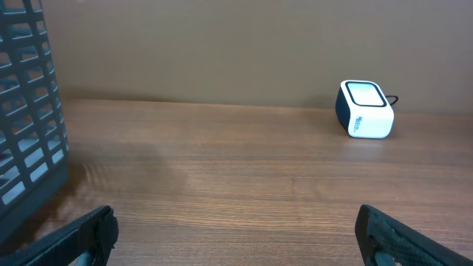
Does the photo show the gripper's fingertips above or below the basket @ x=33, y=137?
below

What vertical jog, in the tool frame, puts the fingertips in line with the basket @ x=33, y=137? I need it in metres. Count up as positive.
-0.056

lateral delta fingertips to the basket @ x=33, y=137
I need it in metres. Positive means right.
-0.243

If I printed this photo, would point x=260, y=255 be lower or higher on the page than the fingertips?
lower

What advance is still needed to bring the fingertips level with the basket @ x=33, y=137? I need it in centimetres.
18.1

